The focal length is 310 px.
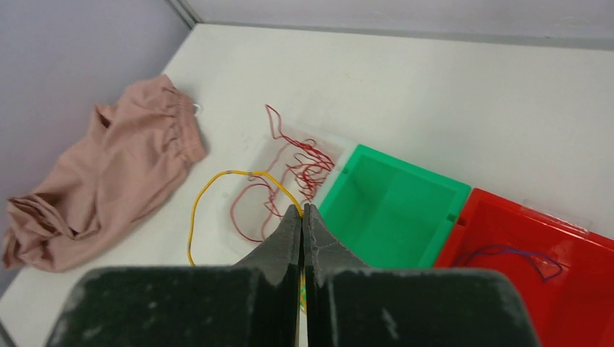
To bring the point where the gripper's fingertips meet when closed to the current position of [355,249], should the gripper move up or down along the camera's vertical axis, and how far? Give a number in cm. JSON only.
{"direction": "down", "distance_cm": 7.2}

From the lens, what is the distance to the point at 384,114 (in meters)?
0.439

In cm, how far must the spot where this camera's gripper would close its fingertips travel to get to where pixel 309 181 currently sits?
27.3

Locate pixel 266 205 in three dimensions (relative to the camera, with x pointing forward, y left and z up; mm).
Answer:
(439, 55, -44)

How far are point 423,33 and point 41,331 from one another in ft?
2.519

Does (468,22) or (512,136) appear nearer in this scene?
(512,136)

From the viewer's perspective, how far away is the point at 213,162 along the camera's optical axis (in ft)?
1.709

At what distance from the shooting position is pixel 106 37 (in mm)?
627

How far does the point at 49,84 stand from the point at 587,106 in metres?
0.824

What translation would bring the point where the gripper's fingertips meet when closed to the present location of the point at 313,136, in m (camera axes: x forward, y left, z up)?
(0.226, -0.012, 0.062)

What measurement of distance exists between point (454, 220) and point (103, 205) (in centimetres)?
54.2

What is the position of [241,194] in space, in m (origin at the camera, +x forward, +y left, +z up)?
(0.391, 0.080, -0.024)

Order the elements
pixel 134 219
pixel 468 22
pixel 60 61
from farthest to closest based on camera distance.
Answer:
pixel 60 61 > pixel 134 219 > pixel 468 22

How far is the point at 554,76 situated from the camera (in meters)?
0.374

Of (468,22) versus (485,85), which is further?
(468,22)

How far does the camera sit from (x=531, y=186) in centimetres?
33.2

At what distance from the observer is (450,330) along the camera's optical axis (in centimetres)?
3.0

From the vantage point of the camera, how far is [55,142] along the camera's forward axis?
1.988ft

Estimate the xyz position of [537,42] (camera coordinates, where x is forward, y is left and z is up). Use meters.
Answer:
(0.406, -0.304, 0.174)

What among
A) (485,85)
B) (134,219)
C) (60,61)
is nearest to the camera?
(485,85)

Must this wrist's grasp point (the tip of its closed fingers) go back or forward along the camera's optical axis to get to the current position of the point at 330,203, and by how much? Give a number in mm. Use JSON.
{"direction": "forward", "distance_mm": 172}

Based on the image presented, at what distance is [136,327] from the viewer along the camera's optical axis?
3.1 cm

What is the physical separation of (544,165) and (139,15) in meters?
0.773

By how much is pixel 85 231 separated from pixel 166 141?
210 millimetres

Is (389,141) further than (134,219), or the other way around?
(134,219)

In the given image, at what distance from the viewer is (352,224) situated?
0.375 metres

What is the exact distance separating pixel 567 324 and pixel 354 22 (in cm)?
49.5
